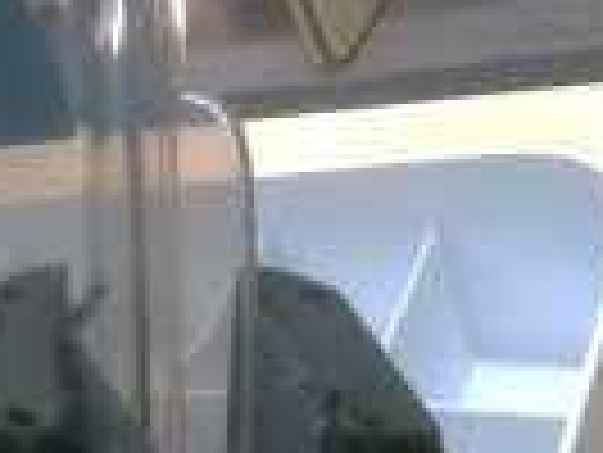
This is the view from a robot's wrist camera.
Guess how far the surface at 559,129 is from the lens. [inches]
~17.4in
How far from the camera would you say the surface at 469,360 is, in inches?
~14.1in
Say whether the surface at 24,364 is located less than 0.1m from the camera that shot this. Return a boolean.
True
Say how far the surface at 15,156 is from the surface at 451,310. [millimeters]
~211mm
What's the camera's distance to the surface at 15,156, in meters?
~0.165m
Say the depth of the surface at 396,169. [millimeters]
~333mm
